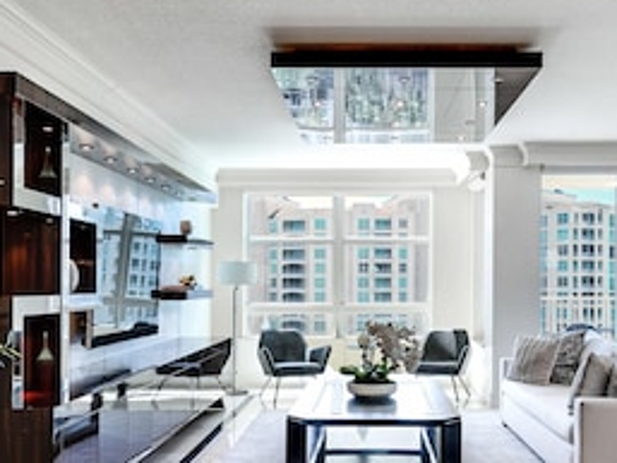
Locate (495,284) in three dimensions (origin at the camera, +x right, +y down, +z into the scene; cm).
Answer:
(191, 55, 710)

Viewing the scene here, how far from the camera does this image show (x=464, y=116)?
494 centimetres

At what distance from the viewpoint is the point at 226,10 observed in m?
3.63

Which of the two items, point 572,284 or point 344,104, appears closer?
point 344,104

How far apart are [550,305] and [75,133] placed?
5.21 meters

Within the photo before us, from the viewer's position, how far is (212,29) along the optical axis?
391cm

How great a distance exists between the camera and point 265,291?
9047 mm

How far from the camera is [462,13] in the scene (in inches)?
140

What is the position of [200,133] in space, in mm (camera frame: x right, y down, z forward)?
(-969, -872, 6576)

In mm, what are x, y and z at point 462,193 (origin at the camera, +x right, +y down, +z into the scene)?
(1914, -451, 8769)

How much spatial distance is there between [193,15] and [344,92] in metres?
1.17

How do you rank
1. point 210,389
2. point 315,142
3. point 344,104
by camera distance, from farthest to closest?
point 210,389 > point 315,142 > point 344,104

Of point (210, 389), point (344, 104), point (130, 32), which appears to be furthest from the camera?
point (210, 389)

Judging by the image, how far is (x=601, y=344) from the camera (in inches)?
201

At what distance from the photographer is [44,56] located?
407 cm

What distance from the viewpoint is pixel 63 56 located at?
14.0ft

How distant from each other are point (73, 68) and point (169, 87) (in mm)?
778

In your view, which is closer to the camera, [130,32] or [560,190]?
[130,32]

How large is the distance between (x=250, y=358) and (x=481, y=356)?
2787 millimetres

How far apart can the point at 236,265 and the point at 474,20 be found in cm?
480

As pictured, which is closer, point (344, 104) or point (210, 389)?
point (344, 104)

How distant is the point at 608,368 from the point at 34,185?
3470 mm

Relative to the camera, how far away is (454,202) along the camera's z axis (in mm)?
8795
